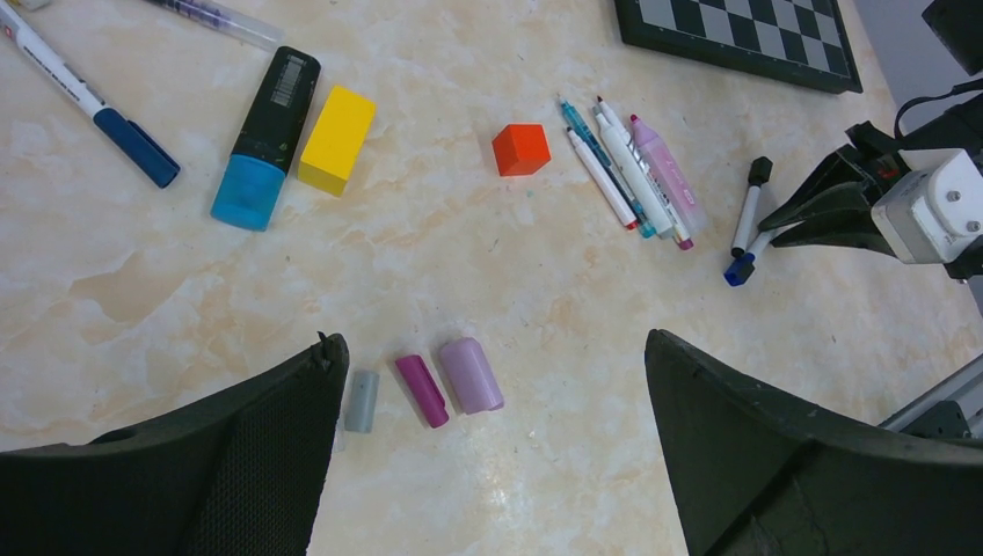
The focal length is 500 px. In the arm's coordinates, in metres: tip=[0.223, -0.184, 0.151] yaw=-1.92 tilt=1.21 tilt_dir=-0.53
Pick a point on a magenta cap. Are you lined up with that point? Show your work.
Magenta cap: at (410, 365)
Going straight down, the gripper lands at: (389, 383)
Gap right in the picture ≈ 0.007 m
Gap up in the picture ≈ 0.009 m
Picture right, in the arm's axes = (cos(yaw), sin(yaw)) = (cos(-1.92), sin(-1.92)) = (-0.342, -0.940)
Picture up, in the arm's axes = (-sin(yaw), cos(yaw)) = (0.940, -0.342)
Move = gap right × picture right + gap up × picture up = 0.007 × (-0.342, -0.940) + 0.009 × (0.940, -0.342) = (0.006, -0.010) m
Goal = tip + move = (0.223, -0.184) + (0.006, -0.010) = (0.229, -0.194) m
Length of the move = √(0.006² + (-0.010)²) = 0.012 m
Lined up (within 0.02 m)? 0.012 < 0.02, so yes
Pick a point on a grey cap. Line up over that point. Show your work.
Grey cap: at (359, 416)
Going straight down, the gripper lands at: (389, 383)
Gap right in the picture ≈ -0.016 m
Gap up in the picture ≈ -0.018 m
Picture right, in the arm's axes = (cos(yaw), sin(yaw)) = (cos(-1.92), sin(-1.92)) = (-0.342, -0.940)
Picture up, in the arm's axes = (-sin(yaw), cos(yaw)) = (0.940, -0.342)
Move = gap right × picture right + gap up × picture up = -0.016 × (-0.342, -0.940) + (-0.018) × (0.940, -0.342) = (-0.011, 0.021) m
Goal = tip + move = (0.223, -0.184) + (-0.011, 0.021) = (0.212, -0.163) m
Length of the move = √((-0.011)² + 0.021²) = 0.024 m
Lined up already (within 0.02 m)? 0.024 ≥ 0.02, so no
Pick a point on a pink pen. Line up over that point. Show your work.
Pink pen: at (649, 144)
Going straight down, the gripper lands at: (389, 383)
Gap right in the picture ≈ 0.180 m
Gap up in the picture ≈ 0.185 m
Picture right, in the arm's axes = (cos(yaw), sin(yaw)) = (cos(-1.92), sin(-1.92)) = (-0.342, -0.940)
Picture up, in the arm's axes = (-sin(yaw), cos(yaw)) = (0.940, -0.342)
Move = gap right × picture right + gap up × picture up = 0.180 × (-0.342, -0.940) + 0.185 × (0.940, -0.342) = (0.112, -0.232) m
Goal = tip + move = (0.223, -0.184) + (0.112, -0.232) = (0.335, -0.416) m
Length of the move = √(0.112² + (-0.232)²) = 0.258 m
Lined up already (within 0.02 m)? 0.258 ≥ 0.02, so no
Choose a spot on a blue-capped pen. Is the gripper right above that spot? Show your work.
Blue-capped pen: at (121, 130)
Going straight down, the gripper lands at: (389, 383)
Gap right in the picture ≈ -0.138 m
Gap up in the picture ≈ 0.108 m
Picture right, in the arm's axes = (cos(yaw), sin(yaw)) = (cos(-1.92), sin(-1.92)) = (-0.342, -0.940)
Picture up, in the arm's axes = (-sin(yaw), cos(yaw)) = (0.940, -0.342)
Move = gap right × picture right + gap up × picture up = -0.138 × (-0.342, -0.940) + 0.108 × (0.940, -0.342) = (0.149, 0.093) m
Goal = tip + move = (0.223, -0.184) + (0.149, 0.093) = (0.372, -0.091) m
Length of the move = √(0.149² + 0.093²) = 0.176 m
Lined up (within 0.02 m)? 0.176 ≥ 0.02, so no
